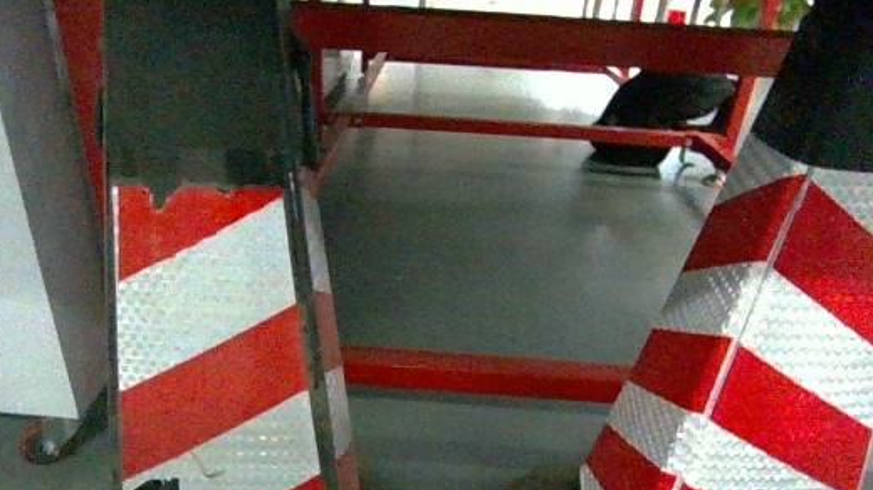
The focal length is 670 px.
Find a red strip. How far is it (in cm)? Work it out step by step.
Pixel: (198, 400)
Opposite edges: (123, 437), (300, 348)
Size in pixels = √((300 - 123)² + (437 - 348)²) = 198 px
Real size ≈ 13.3 cm
Distance = focal length · real size / size in pixels = 670 · 13.3 / 198 = 45.0 cm
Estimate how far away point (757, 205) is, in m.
0.50
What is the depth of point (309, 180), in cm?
41.8
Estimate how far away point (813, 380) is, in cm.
51.3
